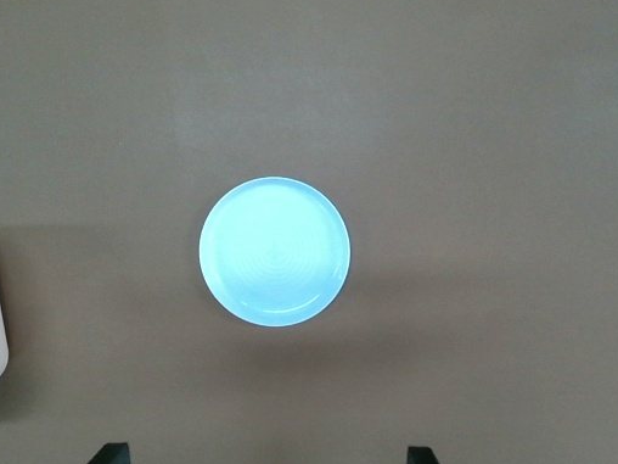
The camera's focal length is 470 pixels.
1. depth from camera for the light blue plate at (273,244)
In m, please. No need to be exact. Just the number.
0.59
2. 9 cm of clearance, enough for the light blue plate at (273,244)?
no
